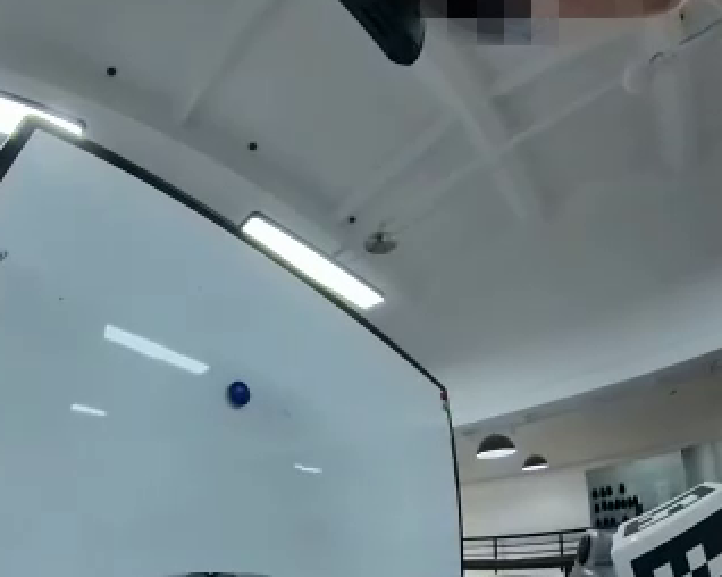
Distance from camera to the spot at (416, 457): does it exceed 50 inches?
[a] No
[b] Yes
a
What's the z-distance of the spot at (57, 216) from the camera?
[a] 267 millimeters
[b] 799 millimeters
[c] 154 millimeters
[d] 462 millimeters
a
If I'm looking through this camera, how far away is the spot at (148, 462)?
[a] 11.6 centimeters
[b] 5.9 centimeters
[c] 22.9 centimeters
c
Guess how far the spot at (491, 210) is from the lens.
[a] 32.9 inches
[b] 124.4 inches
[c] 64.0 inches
b
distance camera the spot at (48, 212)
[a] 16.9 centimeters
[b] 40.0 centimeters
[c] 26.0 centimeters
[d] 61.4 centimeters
c
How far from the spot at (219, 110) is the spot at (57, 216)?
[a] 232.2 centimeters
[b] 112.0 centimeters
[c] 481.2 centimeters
a
